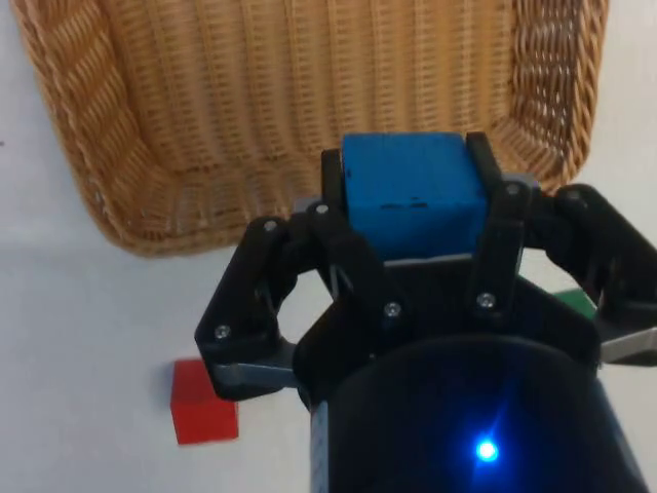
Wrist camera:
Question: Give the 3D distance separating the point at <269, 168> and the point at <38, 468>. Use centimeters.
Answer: About 37.7 centimeters

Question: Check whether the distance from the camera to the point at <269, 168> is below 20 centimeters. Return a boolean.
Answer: False

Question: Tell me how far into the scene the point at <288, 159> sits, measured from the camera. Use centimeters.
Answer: About 41.2 centimeters

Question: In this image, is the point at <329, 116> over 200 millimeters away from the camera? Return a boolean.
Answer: True

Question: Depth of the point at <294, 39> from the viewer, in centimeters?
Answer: About 37.4 centimeters

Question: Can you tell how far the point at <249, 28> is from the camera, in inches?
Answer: About 14.4 inches

